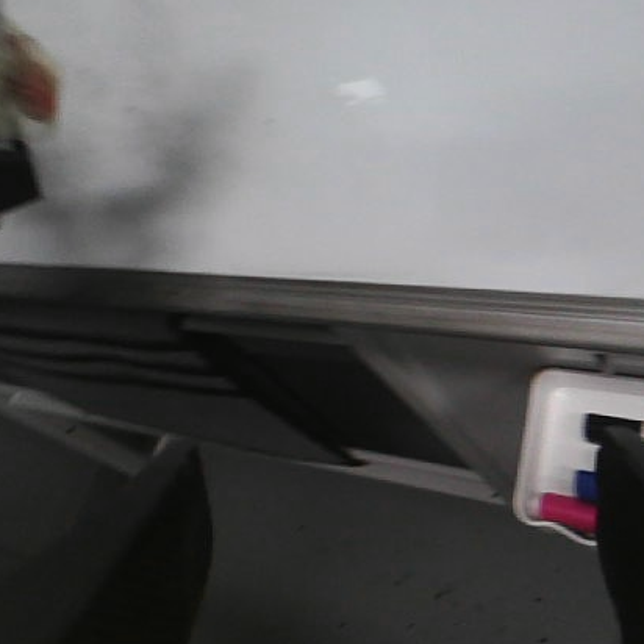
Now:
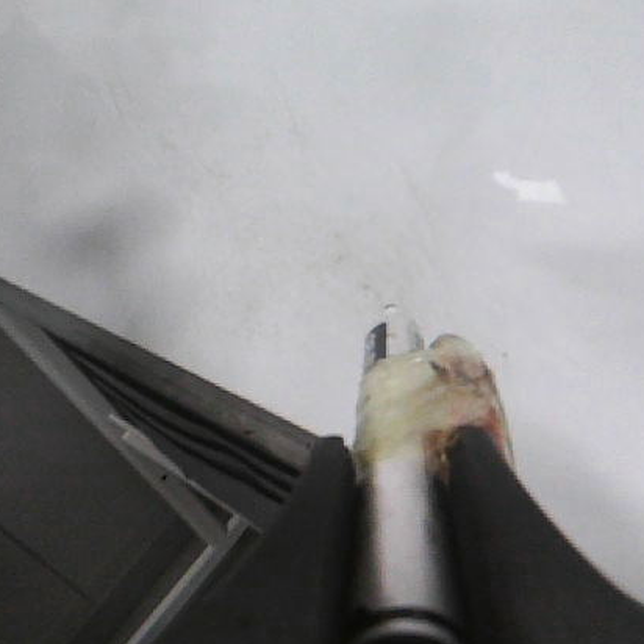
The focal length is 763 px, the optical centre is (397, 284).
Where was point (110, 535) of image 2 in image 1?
[33, 500]
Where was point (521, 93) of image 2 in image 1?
out of view
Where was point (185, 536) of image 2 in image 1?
[112, 480]
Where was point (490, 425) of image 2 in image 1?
moved
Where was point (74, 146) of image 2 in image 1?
out of view
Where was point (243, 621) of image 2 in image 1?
on the gripper
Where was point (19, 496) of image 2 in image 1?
out of view
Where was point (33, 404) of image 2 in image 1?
out of view
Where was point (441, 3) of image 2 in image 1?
out of view
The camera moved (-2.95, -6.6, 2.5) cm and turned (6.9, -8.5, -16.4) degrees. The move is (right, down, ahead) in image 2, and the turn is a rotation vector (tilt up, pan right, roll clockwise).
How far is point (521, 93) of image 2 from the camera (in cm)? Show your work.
In image 1: out of view, so can't triangulate
Depth by eye ≈ 28.1 cm
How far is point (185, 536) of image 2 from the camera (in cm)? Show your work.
In image 1: (112, 480)
Lens distortion: small
With the camera's turn undone = (112, 480) rotated by (-6.9, 8.5, 16.4) degrees = (172, 496)
Shift in y = 496 - 536 = -40 px
Pixels from centre = 496 - 284 = 212 px
Depth = (focal length · move down - pixels from centre · move ahead) / shift = (763 · (-6.6) - 212 · 2.5) / (-40) = (-5035.8 - 530) / (-40) = -5565.8 / (-40) = 139.1 cm
